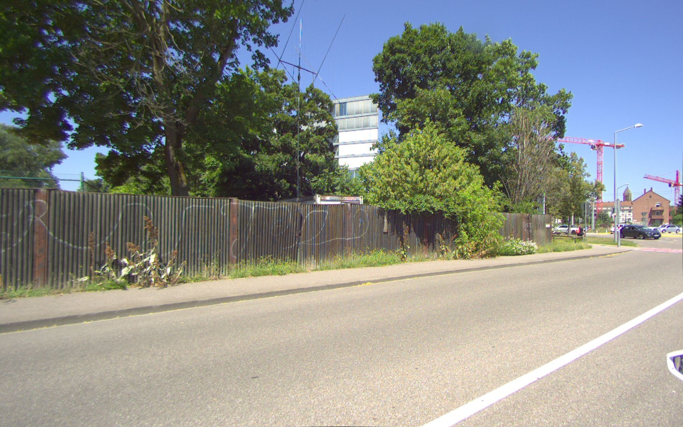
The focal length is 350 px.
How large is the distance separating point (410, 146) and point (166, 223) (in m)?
12.8

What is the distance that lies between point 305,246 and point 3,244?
6839 millimetres

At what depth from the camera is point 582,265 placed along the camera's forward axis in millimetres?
12775

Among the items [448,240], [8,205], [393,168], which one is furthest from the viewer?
[393,168]

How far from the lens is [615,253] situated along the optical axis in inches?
716

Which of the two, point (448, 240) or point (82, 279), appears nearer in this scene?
point (82, 279)

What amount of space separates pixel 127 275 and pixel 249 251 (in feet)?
9.74

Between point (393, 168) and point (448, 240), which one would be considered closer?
point (448, 240)

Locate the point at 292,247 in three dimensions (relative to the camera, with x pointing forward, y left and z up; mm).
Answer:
(10719, 1588, -926)

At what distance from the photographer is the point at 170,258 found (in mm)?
8623

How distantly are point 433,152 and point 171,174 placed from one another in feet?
42.8

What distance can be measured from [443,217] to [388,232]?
3370 mm

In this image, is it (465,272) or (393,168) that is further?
(393,168)

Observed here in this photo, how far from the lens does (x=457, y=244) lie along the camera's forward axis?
47.6 feet

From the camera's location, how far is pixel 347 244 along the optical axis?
39.1ft

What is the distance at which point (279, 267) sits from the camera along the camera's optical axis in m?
9.85

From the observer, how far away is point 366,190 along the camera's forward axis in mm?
21496

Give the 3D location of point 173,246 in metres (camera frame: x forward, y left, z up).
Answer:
(8.67, 4.23, -0.71)

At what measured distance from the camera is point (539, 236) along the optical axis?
20.3 meters

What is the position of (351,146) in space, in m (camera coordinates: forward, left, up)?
(79.66, -1.73, 15.17)

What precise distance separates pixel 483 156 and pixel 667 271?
11478mm

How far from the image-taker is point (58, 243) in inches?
292

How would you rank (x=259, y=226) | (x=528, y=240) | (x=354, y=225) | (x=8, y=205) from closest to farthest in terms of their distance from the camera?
(x=8, y=205) < (x=259, y=226) < (x=354, y=225) < (x=528, y=240)
